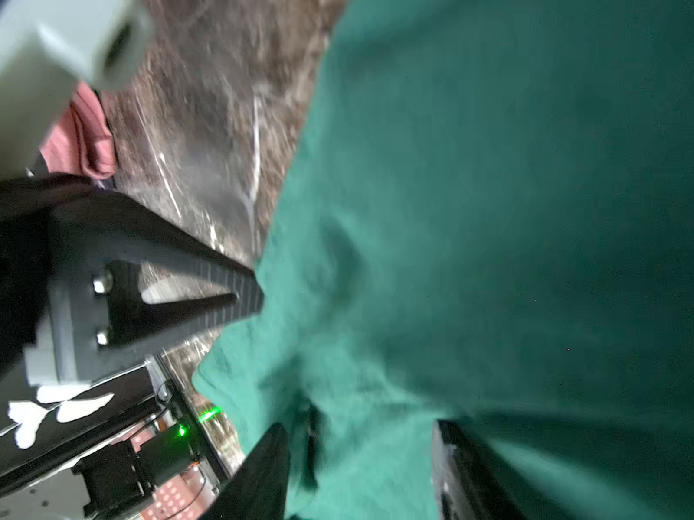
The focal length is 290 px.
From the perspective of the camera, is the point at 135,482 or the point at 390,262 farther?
the point at 135,482

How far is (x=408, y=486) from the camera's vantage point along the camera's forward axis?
0.115m

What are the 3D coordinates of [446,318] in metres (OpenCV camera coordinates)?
(0.028, 0.015, 0.081)

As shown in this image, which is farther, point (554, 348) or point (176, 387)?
point (176, 387)

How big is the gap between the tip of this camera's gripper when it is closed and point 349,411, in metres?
0.029

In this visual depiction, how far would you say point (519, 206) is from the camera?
61 mm

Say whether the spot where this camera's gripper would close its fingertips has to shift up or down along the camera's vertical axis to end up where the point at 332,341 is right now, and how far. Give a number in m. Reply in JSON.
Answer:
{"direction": "up", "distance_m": 0.022}

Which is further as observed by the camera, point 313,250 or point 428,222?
point 313,250

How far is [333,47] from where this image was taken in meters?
0.082

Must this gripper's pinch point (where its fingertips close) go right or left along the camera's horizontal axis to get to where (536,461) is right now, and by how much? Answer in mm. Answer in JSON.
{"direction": "right", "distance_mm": 44}

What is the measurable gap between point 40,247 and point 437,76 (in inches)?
4.82

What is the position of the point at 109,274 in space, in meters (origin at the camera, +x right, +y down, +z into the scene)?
(-0.083, 0.005, 0.106)

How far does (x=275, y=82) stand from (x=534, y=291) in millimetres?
110

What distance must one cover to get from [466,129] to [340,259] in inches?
2.09

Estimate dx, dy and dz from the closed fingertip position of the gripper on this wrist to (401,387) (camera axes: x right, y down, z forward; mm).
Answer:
(14, -12, 2)

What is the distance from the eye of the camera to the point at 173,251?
0.115 m

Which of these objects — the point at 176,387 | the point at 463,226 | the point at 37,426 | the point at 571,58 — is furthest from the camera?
the point at 37,426

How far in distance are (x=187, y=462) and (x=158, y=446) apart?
46 millimetres

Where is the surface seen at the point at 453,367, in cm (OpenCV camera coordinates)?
(3.1, 2.9, 8.2)

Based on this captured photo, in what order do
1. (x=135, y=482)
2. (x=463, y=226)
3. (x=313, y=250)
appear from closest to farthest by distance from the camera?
(x=463, y=226)
(x=313, y=250)
(x=135, y=482)

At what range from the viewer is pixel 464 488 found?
66 mm

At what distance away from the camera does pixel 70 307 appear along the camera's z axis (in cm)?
9.8

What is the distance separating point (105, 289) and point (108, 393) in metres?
0.757

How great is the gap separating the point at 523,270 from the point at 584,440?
0.038 m

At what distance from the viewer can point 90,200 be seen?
0.115 m

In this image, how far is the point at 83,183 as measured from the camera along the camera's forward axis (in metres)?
0.129

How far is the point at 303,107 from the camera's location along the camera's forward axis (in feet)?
0.345
